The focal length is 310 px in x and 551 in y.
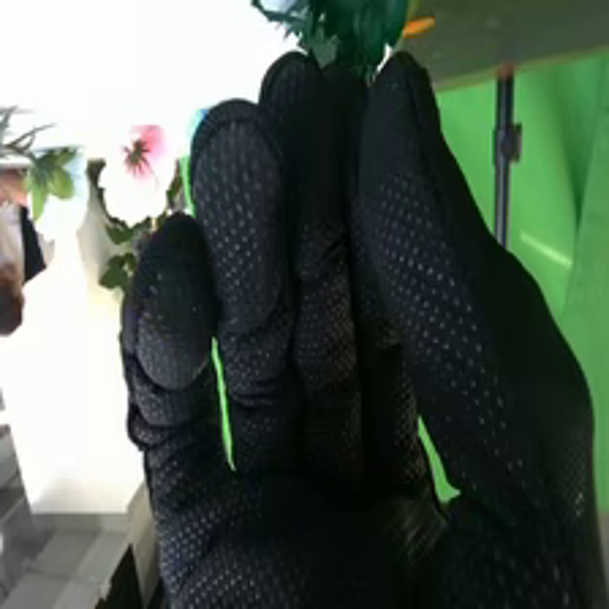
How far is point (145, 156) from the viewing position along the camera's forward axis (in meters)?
0.224

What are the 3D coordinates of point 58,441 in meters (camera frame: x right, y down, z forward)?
(-2.540, 0.801, 3.106)

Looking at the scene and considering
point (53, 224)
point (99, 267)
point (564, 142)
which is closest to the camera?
point (53, 224)

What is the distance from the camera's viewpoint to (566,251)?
3.680 feet

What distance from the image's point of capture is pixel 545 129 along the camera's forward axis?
3.550 feet

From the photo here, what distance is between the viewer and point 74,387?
295.3 centimetres

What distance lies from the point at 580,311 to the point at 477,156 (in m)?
0.501

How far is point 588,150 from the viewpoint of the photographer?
1056mm

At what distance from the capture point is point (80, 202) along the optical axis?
0.776 feet

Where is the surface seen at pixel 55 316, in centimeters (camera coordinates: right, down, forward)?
(-234.5, 7.5, 283.7)

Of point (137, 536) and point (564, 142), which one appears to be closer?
point (564, 142)

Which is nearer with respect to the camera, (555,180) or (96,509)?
(555,180)

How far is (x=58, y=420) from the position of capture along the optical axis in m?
3.059

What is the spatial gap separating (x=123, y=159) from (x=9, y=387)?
13.536ft

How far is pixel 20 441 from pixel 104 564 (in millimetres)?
1320

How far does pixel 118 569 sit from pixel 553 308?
3.436 m

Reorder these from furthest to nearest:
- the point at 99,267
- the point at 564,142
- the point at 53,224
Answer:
1. the point at 99,267
2. the point at 564,142
3. the point at 53,224

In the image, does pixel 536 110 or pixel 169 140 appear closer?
pixel 169 140

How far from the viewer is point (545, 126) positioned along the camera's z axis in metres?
1.081

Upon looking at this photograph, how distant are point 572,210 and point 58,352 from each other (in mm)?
3816

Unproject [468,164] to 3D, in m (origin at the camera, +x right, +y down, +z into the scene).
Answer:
(0.623, -0.299, 1.177)

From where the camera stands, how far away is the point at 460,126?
45.76 inches

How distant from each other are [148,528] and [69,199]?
141.09 inches
